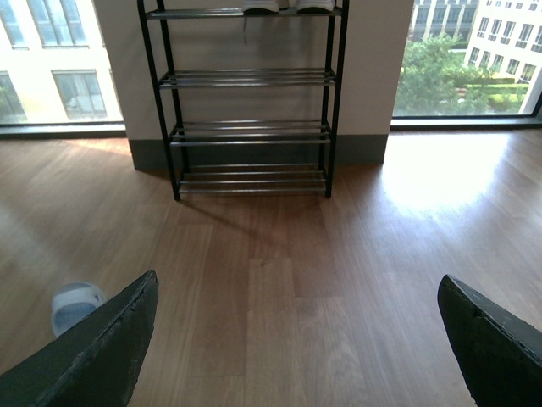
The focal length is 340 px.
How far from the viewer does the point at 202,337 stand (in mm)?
666

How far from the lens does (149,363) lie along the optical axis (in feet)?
2.034

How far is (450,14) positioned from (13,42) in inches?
71.49

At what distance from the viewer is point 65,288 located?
708 mm

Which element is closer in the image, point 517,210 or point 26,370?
point 26,370

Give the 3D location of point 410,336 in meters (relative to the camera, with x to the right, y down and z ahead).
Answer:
(0.275, 0.254, 0.662)

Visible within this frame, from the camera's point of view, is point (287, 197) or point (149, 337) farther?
point (287, 197)

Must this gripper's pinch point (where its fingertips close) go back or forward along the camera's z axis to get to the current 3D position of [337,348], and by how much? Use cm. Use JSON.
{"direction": "forward", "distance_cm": 54.3}

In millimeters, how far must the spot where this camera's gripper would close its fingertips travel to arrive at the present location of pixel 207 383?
576

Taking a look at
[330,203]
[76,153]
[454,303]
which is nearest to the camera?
[454,303]

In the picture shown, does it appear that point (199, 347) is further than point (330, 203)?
No

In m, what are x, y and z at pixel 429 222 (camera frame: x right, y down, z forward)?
(0.461, 0.044, 0.976)

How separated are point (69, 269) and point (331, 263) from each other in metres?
0.645

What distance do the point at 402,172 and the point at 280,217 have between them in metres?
0.549

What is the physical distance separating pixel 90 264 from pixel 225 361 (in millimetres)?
444

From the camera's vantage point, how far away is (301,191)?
3.809 ft

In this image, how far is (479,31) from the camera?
1.443 metres

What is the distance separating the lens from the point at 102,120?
5.044ft

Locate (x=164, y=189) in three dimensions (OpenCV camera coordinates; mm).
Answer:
(-368, -62, 1163)

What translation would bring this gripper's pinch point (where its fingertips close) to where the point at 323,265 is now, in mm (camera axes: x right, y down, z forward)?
(119, 120, 728)

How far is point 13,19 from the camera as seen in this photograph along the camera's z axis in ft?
4.361

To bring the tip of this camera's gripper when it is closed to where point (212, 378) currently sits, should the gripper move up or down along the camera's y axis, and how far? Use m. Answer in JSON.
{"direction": "down", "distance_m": 0.280}

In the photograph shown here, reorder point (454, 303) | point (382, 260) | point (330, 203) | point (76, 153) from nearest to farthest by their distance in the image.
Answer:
point (454, 303)
point (382, 260)
point (330, 203)
point (76, 153)

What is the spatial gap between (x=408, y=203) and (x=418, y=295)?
403 millimetres

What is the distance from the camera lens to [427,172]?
4.111 ft

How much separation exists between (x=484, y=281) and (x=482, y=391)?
834 millimetres

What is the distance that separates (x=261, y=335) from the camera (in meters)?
0.669
